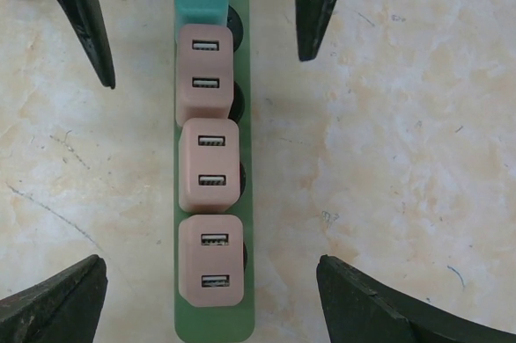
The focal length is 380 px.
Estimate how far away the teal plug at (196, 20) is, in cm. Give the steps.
Real span ≈ 2.4 cm
Endpoints: (175, 20), (226, 20)
Apparent span = 226 - 175 = 51 px
Distance from the camera = focal length · real span / apparent span = 380 · 2.4 / 51 = 17.9 cm
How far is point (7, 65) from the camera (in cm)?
23.9
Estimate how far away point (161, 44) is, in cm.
25.1
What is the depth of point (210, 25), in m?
0.177
